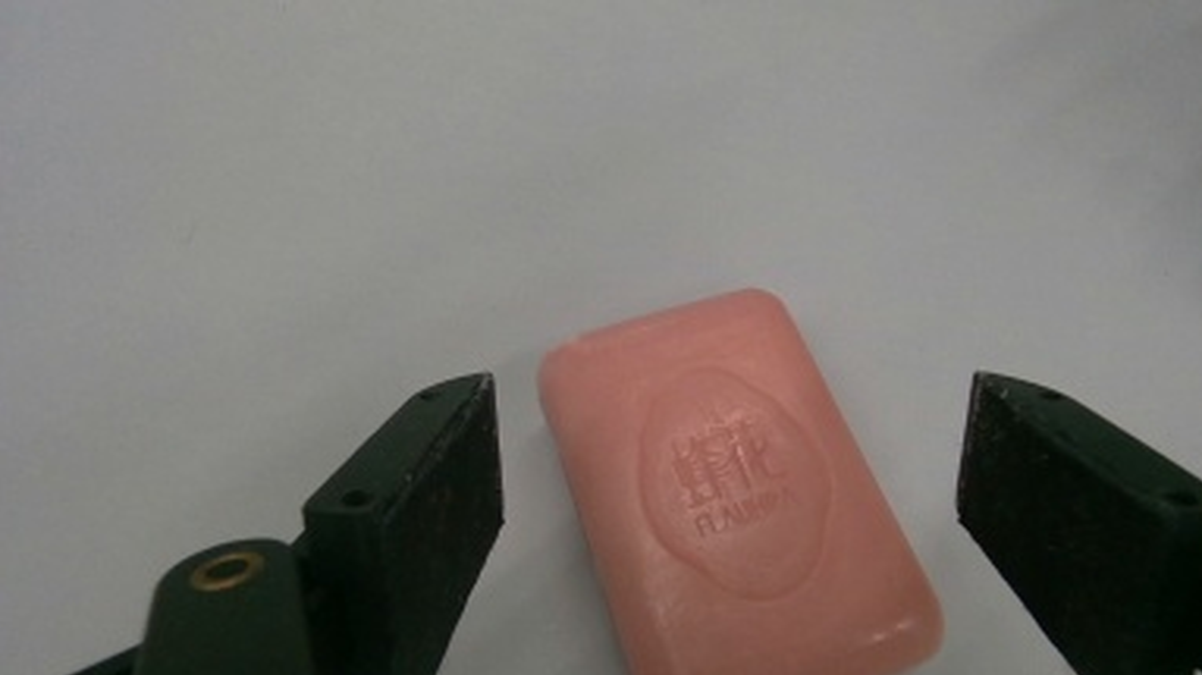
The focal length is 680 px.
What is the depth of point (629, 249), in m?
0.17
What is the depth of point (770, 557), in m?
0.11
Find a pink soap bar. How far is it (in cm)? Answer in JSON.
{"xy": [773, 601], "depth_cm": 11.0}
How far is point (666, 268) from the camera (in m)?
0.17
